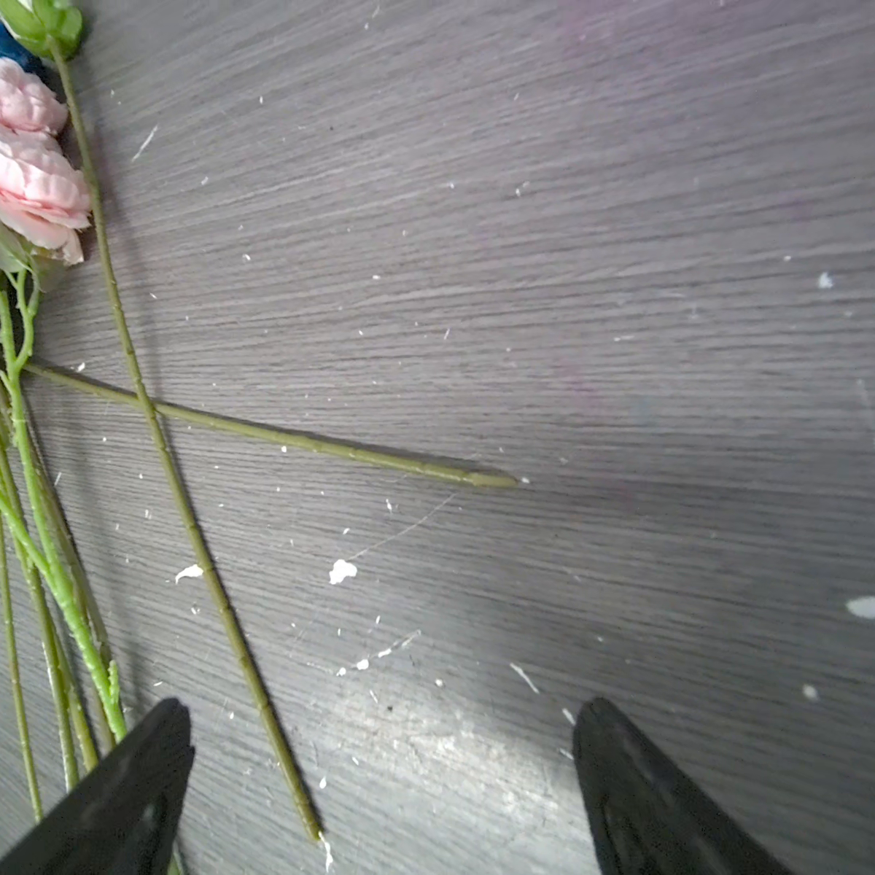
If the two objects switched spots, which would shift right in the camera's view, the leafy rose stem at pixel (60, 59) or the green stem at pixel (293, 439)? Answer: the leafy rose stem
If this image were a map with north pointing up, which of the leafy rose stem at pixel (60, 59) or the green stem at pixel (293, 439) would lie further north? Answer: the leafy rose stem
If you listed the objects in the order a Hebrew reader scans a line, which comes first, the leafy rose stem at pixel (60, 59) or the green stem at pixel (293, 439)? Answer: the green stem
